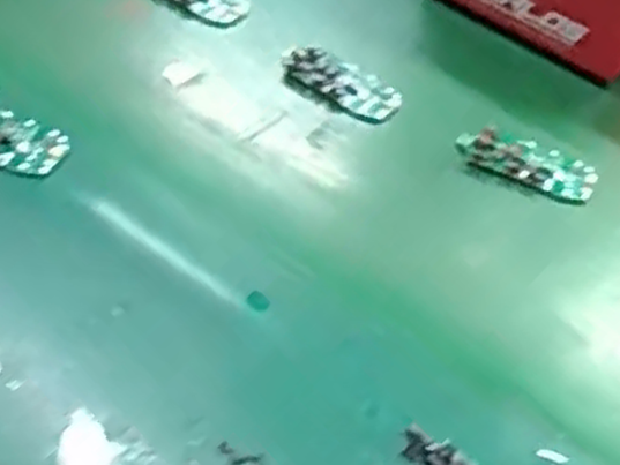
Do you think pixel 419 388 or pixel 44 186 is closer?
pixel 419 388

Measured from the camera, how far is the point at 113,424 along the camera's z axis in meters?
0.453

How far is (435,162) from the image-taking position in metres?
0.667

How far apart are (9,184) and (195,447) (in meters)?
0.223

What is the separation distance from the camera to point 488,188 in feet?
2.167

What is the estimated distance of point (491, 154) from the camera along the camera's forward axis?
2.167 feet

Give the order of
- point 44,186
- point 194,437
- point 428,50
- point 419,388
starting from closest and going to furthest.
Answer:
1. point 194,437
2. point 419,388
3. point 44,186
4. point 428,50

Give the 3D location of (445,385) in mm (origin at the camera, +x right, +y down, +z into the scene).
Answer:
(77, 90, 516)

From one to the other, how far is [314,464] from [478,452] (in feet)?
0.294

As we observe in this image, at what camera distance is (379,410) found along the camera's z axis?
1.607 feet

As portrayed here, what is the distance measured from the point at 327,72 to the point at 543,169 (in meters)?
0.178

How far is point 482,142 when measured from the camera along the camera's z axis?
66.6 centimetres

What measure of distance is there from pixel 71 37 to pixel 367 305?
34.5 cm

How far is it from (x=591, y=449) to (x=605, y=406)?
1.35 inches

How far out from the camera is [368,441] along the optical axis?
18.68 inches

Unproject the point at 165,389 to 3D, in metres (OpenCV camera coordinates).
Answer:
(-0.079, 0.086, 0.475)

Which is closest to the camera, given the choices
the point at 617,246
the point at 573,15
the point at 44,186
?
the point at 44,186

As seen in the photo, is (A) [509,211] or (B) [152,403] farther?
(A) [509,211]

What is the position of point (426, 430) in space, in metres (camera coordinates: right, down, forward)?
(0.063, 0.109, 0.484)

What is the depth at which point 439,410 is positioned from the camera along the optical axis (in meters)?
0.499

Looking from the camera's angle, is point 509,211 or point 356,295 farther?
point 509,211

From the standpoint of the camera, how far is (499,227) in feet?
2.103

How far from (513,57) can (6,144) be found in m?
0.449
